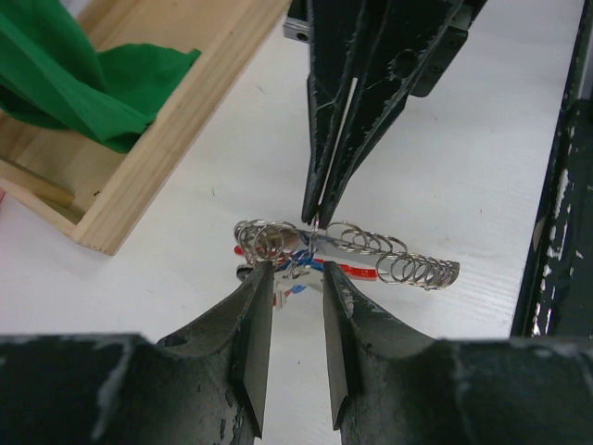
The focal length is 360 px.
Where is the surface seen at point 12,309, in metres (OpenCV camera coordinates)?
(-0.319, 0.096, 0.394)

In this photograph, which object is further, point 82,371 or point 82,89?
point 82,89

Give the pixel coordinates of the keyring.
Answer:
(389, 255)

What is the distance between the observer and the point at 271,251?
18.0cm

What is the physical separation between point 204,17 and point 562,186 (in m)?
0.47

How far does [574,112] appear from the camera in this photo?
33.2 cm

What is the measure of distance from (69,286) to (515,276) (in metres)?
0.44

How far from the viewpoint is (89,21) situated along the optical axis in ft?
1.55

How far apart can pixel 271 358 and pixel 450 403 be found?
1.004 feet

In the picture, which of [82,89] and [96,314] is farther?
[96,314]

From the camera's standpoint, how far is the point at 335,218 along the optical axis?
34.8 centimetres

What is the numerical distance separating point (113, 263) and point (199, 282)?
10.7 cm

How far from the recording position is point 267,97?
0.42 metres

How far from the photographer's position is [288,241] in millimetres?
180

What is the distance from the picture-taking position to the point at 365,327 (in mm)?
81

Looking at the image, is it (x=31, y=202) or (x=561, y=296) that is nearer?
(x=561, y=296)

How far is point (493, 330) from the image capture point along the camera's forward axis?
288mm

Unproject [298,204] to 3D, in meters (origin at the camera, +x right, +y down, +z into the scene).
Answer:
(-0.003, -0.017, 0.362)
